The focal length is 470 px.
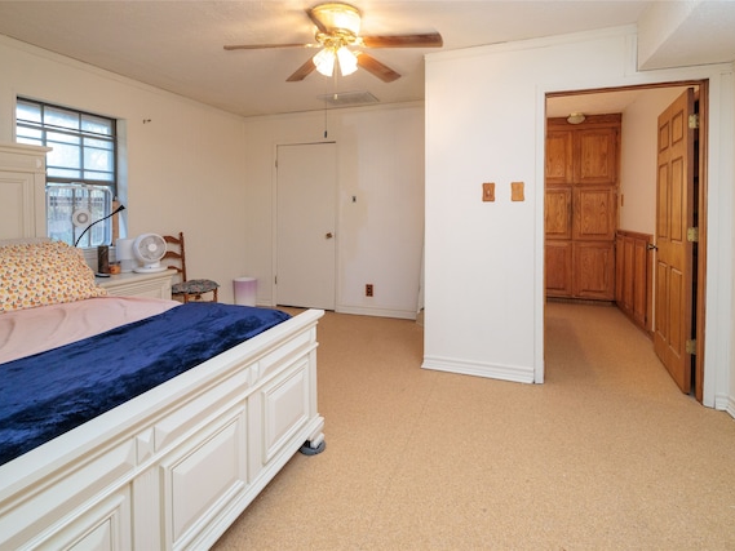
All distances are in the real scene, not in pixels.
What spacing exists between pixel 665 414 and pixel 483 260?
4.67 ft

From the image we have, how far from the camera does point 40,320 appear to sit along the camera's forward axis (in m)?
1.96

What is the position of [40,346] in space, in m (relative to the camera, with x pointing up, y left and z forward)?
(-0.24, 1.12, 1.61)

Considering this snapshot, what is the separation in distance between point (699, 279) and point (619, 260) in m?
2.85

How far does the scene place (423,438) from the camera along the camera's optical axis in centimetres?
243

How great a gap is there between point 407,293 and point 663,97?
9.73 ft

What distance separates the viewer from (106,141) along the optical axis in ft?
13.1

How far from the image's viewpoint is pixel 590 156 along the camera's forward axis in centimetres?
571

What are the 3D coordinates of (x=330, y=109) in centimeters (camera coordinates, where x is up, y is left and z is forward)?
(186, 42, 521)

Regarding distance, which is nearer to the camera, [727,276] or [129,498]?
[129,498]

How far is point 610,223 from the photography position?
571cm

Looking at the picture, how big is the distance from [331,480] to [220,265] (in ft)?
12.4

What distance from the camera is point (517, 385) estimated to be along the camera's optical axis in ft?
10.5

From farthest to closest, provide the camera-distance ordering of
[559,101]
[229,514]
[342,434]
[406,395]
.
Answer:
[559,101], [406,395], [342,434], [229,514]

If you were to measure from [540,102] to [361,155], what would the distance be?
8.02ft

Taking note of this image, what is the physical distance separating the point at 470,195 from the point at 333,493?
2.21 m

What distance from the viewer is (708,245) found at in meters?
2.77

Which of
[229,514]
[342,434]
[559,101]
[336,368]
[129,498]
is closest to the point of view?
[129,498]

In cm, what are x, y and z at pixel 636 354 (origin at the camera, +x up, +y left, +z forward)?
(-64, -219, 382)

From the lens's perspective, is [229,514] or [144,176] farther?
[144,176]

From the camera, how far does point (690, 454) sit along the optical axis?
2.23m

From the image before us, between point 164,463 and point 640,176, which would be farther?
point 640,176

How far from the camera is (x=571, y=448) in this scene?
90.9 inches
